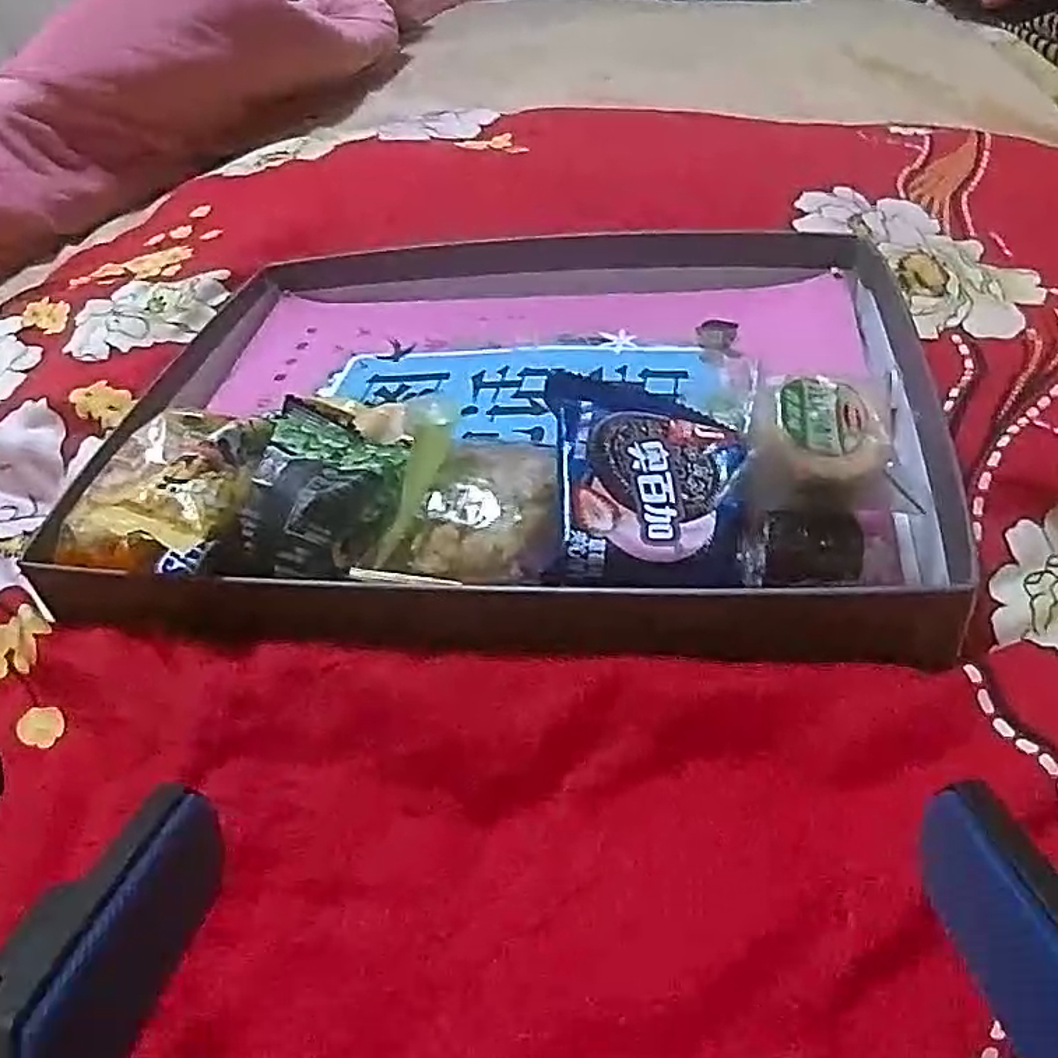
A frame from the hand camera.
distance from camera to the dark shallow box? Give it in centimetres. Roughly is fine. 21 centimetres
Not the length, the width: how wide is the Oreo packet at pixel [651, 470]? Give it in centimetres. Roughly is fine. 5 centimetres
